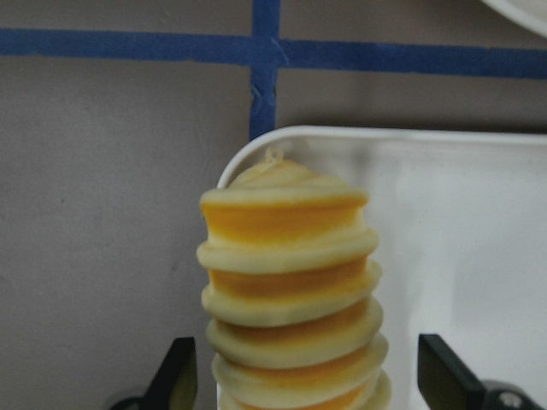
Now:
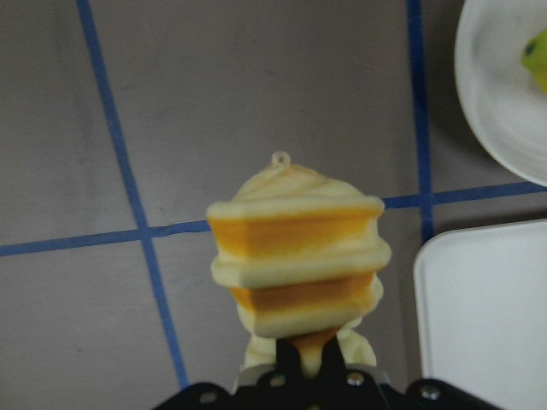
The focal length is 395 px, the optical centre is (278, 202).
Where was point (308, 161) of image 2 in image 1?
out of view
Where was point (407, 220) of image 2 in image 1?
[223, 94]
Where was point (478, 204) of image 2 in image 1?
[374, 82]
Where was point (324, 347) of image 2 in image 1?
on the gripper
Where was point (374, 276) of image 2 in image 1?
moved
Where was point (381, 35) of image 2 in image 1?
out of view
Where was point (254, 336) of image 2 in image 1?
moved
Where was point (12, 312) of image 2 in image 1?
out of view
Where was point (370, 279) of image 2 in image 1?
moved
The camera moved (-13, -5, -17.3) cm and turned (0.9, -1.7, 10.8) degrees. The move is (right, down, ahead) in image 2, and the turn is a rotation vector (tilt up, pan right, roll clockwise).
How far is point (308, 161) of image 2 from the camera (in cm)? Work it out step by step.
Match in image 1: out of view, so can't triangulate
Estimated depth ≈ 31.8 cm
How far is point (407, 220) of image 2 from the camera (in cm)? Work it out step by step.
Match in image 1: (223, 94)
Lens distortion: small
Corrected for the turn = (223, 94) rotated by (-0.9, 1.7, -10.8) degrees = (217, 112)
Parallax in x = 217 - 407 = -190 px
Pixels from centre = 217 - 278 = -61 px
Depth = (focal length · move right - pixels from centre · move ahead) / parallax = (395 · (-13) - (-61) · (-17.3)) / (-190) = (-5135 - 1055.3) / (-190) = -6190.3 / (-190) = 32.6 cm
